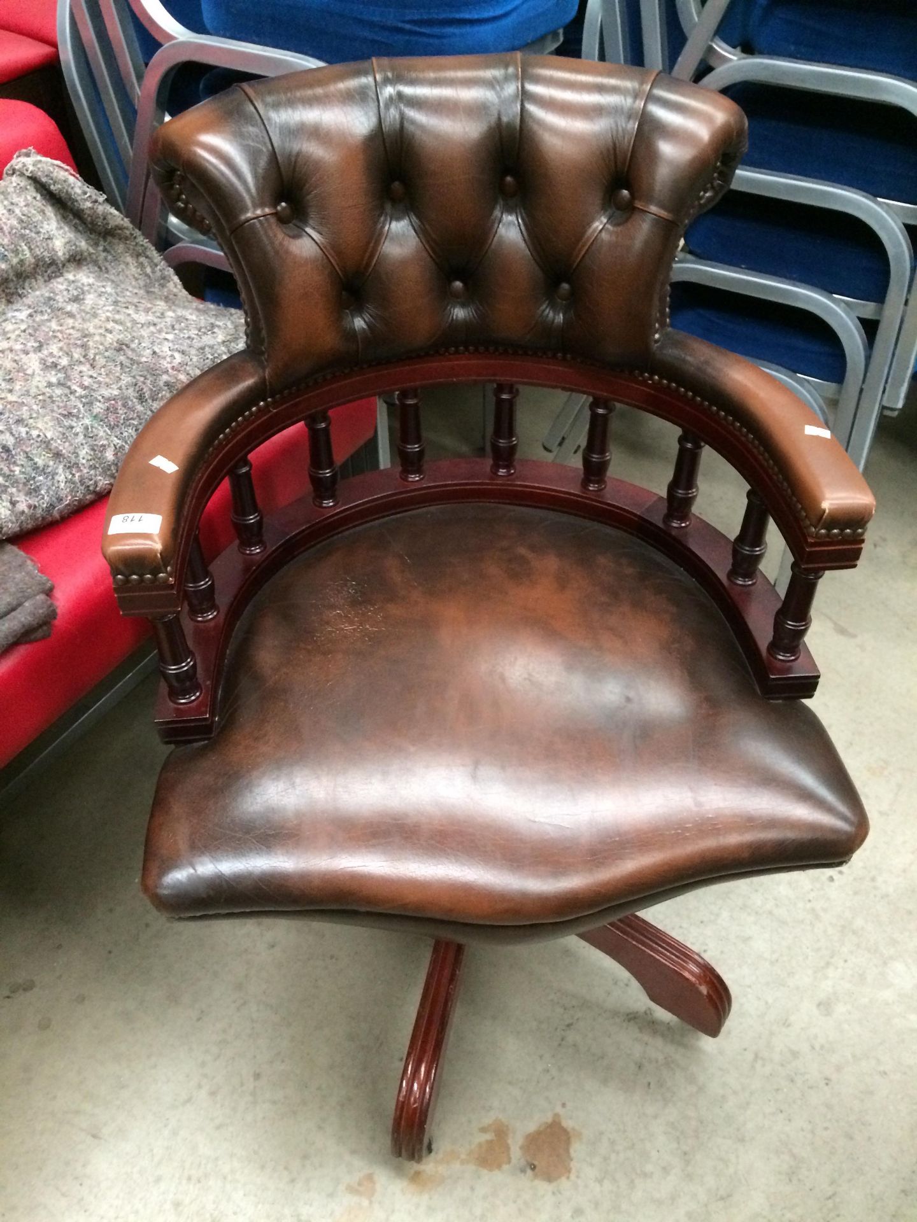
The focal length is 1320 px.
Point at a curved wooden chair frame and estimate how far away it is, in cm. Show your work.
Location: (556, 488)
Opposite edges: (214, 445), (801, 695)
Apparent span = √((801 - 214)² + (695 - 445)²) = 638 px
Physical span ≈ 55.8 cm
Distance from the camera = focal length × physical span / apparent span = 1320 × 55.8 / 638 = 115.4 cm
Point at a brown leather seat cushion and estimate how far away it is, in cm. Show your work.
Location: (491, 739)
Opposite edges: (169, 759), (819, 725)
Apparent span = √((819 - 169)² + (759 - 725)²) = 651 px
Physical span ≈ 50.5 cm
Distance from the camera = focal length × physical span / apparent span = 1320 × 50.5 / 651 = 102.4 cm
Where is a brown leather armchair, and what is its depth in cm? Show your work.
Location: (498, 577)
Opposite edges: (421, 1150), (429, 63)
Apparent span = √((429 - 421)² + (1150 - 63)²) = 1087 px
Physical span ≈ 88.5 cm
Distance from the camera = focal length × physical span / apparent span = 1320 × 88.5 / 1087 = 107.5 cm
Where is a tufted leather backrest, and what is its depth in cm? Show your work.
Location: (450, 207)
Opposite edges: (176, 212), (724, 187)
Apparent span = √((724 - 176)² + (212 - 187)²) = 549 px
Physical span ≈ 45.2 cm
Distance from the camera = focal length × physical span / apparent span = 1320 × 45.2 / 549 = 108.7 cm
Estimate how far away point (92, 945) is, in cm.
135.9
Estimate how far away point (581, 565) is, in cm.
116.8
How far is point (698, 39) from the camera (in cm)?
135.2
